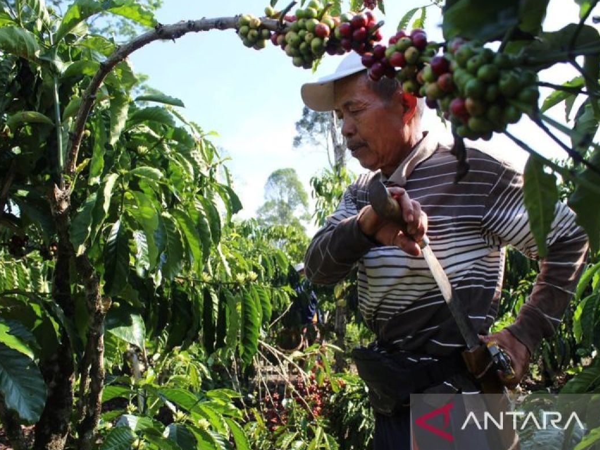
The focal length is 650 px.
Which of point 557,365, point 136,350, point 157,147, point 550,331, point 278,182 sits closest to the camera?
point 550,331

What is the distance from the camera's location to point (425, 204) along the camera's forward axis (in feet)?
5.22

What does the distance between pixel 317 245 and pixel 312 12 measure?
0.79 m

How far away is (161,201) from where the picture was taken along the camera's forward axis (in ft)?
7.03

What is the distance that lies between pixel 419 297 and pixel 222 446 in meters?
1.04

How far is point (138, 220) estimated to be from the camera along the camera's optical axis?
1863 mm

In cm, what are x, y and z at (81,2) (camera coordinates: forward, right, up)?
(176, -59, 60)

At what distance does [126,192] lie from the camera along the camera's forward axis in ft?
6.43

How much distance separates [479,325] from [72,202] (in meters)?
1.32

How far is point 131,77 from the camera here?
177cm

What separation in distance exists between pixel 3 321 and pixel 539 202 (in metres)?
1.43

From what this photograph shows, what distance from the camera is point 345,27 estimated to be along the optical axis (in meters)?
0.90

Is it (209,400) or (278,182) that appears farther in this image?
(278,182)

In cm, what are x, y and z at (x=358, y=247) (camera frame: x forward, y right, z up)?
(145, 13, -5)

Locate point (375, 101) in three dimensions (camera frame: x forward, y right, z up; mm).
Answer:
(1599, 185, 302)

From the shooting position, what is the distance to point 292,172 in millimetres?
49033

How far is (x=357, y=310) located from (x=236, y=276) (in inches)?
198

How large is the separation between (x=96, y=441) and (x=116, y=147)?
91cm

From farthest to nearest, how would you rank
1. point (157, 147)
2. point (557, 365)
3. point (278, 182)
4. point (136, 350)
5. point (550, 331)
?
point (278, 182)
point (557, 365)
point (136, 350)
point (157, 147)
point (550, 331)

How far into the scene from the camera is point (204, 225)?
2159mm

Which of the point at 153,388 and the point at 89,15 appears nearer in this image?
the point at 89,15

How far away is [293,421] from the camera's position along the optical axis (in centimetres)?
431

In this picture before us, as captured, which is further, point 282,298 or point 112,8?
point 282,298
